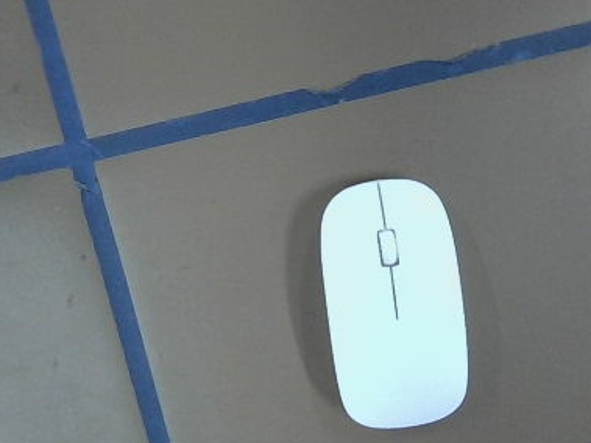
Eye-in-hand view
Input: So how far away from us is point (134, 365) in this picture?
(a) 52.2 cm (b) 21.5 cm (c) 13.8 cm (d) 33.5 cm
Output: (d)
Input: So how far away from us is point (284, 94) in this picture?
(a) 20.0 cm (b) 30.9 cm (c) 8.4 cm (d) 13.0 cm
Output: (b)
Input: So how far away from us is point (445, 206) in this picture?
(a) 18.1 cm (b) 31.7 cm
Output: (b)
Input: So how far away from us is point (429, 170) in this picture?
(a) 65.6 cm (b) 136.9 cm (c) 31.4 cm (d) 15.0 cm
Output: (c)
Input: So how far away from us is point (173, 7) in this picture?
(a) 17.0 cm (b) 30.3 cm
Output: (b)
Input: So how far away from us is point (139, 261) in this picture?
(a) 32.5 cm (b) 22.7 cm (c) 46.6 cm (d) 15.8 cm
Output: (a)
